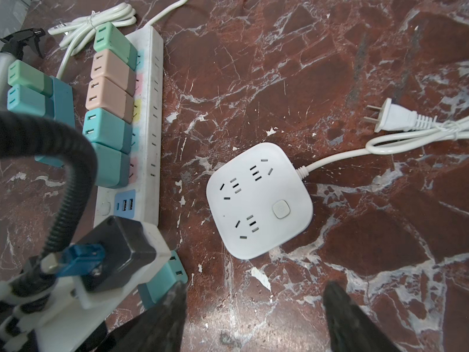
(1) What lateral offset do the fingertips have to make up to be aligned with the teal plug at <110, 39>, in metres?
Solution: left 0.185 m
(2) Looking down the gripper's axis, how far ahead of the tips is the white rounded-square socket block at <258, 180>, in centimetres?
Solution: about 12.2 cm
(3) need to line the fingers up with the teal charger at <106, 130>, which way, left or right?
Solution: left
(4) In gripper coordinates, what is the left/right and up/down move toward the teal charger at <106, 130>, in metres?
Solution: left 0.171 m, up 0.028 m
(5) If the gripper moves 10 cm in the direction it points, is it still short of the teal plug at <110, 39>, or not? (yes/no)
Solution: yes
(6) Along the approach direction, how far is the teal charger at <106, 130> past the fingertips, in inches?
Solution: about 6.9 in
